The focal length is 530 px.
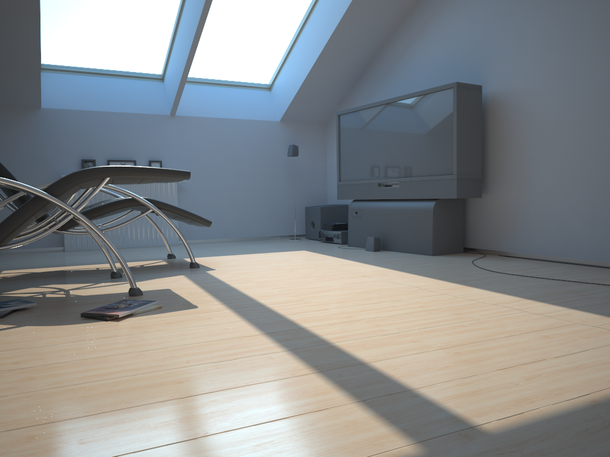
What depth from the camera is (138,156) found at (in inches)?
234

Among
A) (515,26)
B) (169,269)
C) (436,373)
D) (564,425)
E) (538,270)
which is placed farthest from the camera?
(515,26)

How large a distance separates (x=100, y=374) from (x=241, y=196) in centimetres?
502

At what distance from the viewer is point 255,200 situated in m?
6.62

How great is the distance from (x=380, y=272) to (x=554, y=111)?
1.84 metres

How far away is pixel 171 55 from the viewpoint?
233 inches

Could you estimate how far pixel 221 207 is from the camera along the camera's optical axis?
6419 mm

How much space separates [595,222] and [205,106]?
4418 mm

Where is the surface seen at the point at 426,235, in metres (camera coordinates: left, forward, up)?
(-1.06, 4.61, -0.06)

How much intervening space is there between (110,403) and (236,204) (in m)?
5.21

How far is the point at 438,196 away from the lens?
4521mm

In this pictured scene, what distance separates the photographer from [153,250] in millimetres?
5477

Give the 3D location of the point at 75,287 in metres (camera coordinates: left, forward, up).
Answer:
(1.39, 3.20, -0.36)

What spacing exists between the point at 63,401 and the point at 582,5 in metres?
4.05

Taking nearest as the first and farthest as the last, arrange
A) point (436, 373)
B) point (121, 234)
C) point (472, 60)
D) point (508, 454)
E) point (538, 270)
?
point (508, 454) < point (436, 373) < point (538, 270) < point (472, 60) < point (121, 234)

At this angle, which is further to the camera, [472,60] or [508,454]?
[472,60]

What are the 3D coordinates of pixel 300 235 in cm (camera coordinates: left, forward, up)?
(6, 693, -10)

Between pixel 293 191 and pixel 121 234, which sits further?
pixel 293 191

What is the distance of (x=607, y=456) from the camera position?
3.41 ft

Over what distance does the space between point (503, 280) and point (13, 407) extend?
8.81 feet

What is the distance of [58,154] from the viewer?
5581 mm

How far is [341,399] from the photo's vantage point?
1.35 meters

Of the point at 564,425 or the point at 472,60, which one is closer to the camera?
the point at 564,425
